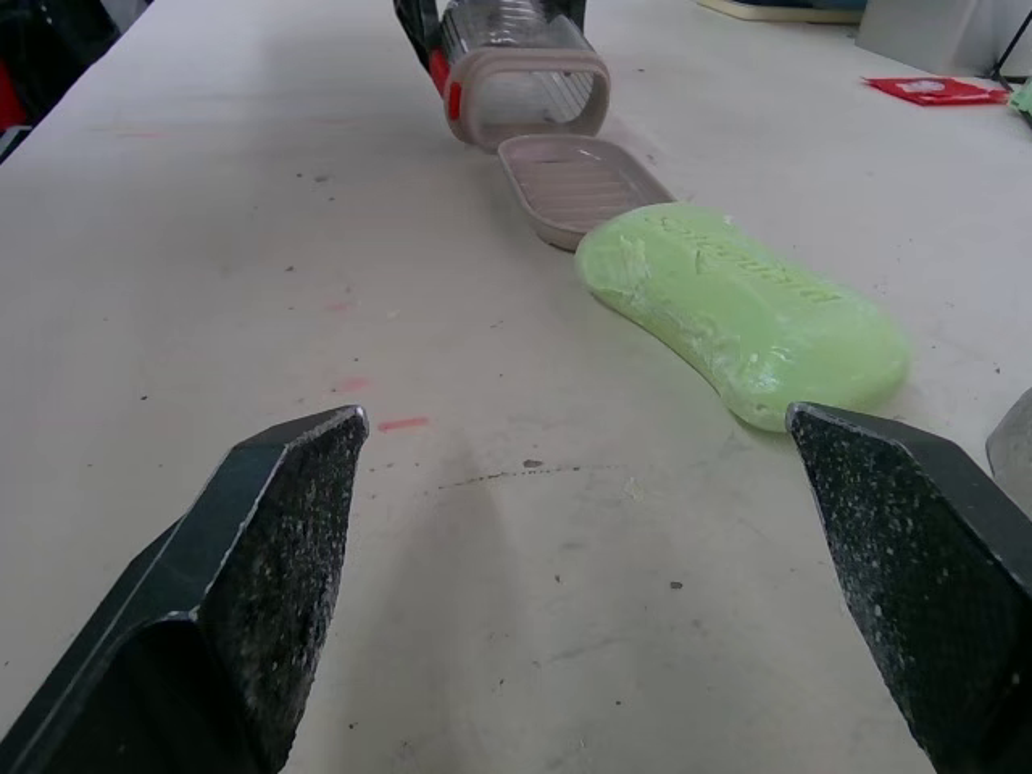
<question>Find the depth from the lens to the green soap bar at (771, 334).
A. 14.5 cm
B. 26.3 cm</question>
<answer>A.</answer>
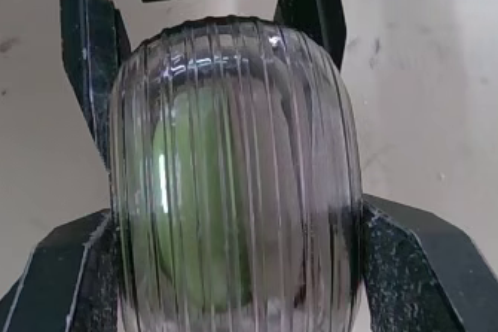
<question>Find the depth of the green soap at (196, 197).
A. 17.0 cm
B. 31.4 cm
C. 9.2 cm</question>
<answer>C.</answer>
